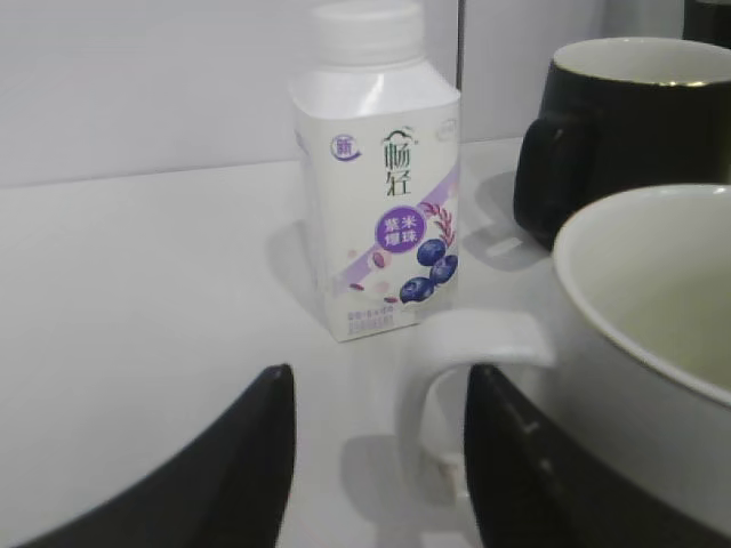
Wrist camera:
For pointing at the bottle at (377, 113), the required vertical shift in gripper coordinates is up.
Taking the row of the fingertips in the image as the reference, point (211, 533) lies below it.
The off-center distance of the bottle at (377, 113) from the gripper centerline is 0.001 m to the right.
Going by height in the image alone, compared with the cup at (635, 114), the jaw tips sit lower.
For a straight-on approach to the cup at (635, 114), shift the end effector 0.105 m to the right and 0.044 m up.
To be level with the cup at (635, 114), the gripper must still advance 0.132 m.
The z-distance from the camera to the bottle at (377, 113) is 0.184 m.
